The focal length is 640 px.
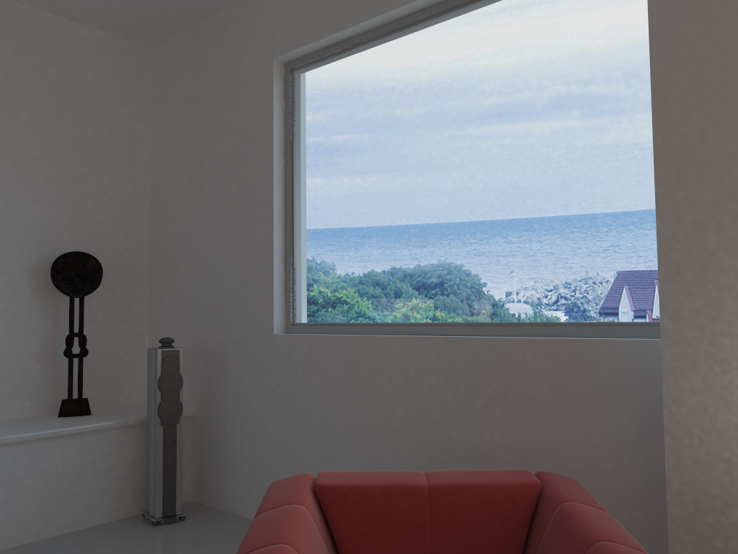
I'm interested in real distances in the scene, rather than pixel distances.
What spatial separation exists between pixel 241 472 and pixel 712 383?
118 inches

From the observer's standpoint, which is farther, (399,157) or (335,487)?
(399,157)

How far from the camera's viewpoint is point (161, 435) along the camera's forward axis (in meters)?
4.09

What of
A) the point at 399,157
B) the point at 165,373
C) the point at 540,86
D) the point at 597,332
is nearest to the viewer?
the point at 597,332

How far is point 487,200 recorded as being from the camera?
10.7ft

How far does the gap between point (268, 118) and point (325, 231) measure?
0.87 meters

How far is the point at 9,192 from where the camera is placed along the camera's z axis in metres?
4.33

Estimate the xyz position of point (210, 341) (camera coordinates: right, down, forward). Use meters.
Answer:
(-1.12, 0.46, 4.52)

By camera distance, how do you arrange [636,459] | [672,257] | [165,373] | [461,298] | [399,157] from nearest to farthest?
[672,257] → [636,459] → [461,298] → [399,157] → [165,373]

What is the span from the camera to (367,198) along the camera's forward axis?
12.4ft

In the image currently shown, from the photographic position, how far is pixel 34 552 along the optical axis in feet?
11.8

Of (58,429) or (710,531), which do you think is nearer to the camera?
(710,531)

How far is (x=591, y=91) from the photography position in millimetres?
2928

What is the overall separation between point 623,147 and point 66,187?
3.77m

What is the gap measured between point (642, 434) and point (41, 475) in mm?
3354

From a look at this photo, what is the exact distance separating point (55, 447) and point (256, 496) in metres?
1.26

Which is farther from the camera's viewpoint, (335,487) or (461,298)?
(461,298)

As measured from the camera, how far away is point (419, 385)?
10.9 ft

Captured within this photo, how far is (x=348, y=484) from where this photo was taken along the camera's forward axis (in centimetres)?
220

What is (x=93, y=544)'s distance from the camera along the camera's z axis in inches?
147

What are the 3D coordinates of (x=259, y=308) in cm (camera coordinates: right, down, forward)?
(-72, 21, 419)

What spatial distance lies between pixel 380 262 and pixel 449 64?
1154 millimetres

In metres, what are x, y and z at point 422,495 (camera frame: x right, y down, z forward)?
(0.18, 0.74, 2.17)
